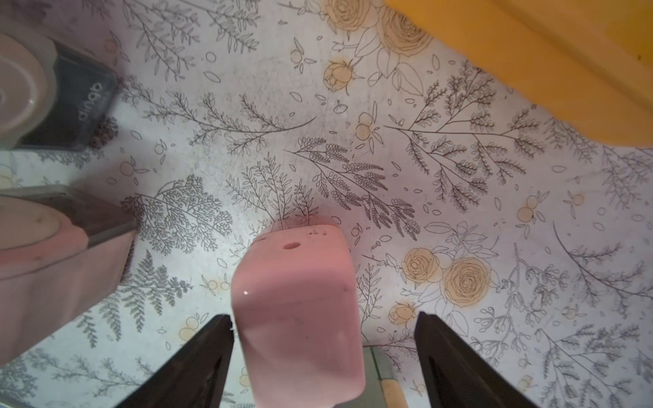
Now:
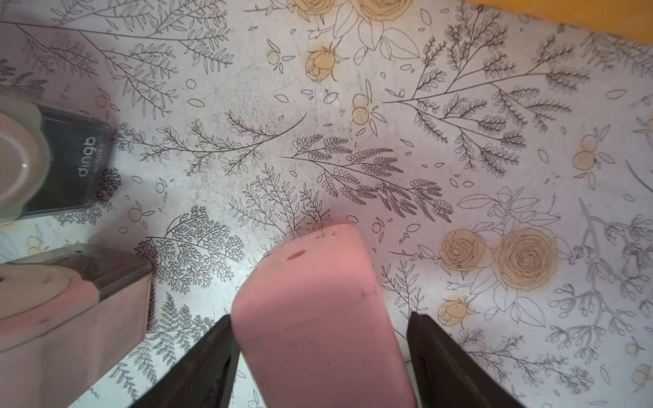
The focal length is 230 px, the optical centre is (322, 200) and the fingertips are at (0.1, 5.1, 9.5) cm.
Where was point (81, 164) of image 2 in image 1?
[82, 107]
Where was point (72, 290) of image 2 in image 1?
[64, 234]
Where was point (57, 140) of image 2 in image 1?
[65, 80]
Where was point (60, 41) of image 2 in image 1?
out of view
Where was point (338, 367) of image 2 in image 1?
[310, 345]
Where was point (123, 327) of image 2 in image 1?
[101, 276]
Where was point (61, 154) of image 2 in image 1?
[64, 94]
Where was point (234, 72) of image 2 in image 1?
[256, 59]
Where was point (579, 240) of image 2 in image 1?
[506, 275]
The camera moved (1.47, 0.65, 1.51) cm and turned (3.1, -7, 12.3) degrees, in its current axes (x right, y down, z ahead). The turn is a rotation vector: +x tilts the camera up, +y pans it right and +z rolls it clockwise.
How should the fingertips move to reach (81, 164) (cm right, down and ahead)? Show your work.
Same point in image 1: (82, 107)
Lens distortion: small
With the camera's turn undone = (82, 107) rotated by (-3.1, 7, -12.3) degrees = (126, 174)
Shift in x = 126 - 81 = 45 px
Pixels from centre = 126 - 322 = -196 px
Depth = (focal length * move right - pixels from centre * move ahead) / shift = (230 * 1.47 - (-196) * 1.51) / 45 = (338.1 - (-295.96)) / 45 = 634.06 / 45 = 14.1 cm
Right of the camera: about -14.9 cm
Down from the camera: about -2.1 cm
From the fingertips = (right, down, depth) - fingertips = (-14.9, -2.1, 14.1) - (0.1, 5.1, 9.5) = (-15.0, -7.2, 4.6) cm
Is that point where the fingertips would close? no
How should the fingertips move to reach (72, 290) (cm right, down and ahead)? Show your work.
Same point in image 1: (64, 234)
Lens distortion: small
With the camera's turn undone = (64, 234) rotated by (-3.1, 7, -12.3) degrees = (129, 288)
Shift in x = 129 - 72 = 57 px
Pixels from centre = 129 - 322 = -193 px
Depth = (focal length * move right - pixels from centre * move ahead) / shift = (230 * 1.47 - (-193) * 1.51) / 57 = (338.1 - (-291.43)) / 57 = 629.53 / 57 = 11.0 cm
Right of the camera: about -12.0 cm
Down from the camera: about 4.1 cm
From the fingertips = (right, down, depth) - fingertips = (-12.0, 4.1, 11.0) - (0.1, 5.1, 9.5) = (-12.1, -1.0, 1.5) cm
Is that point where the fingertips would close? no
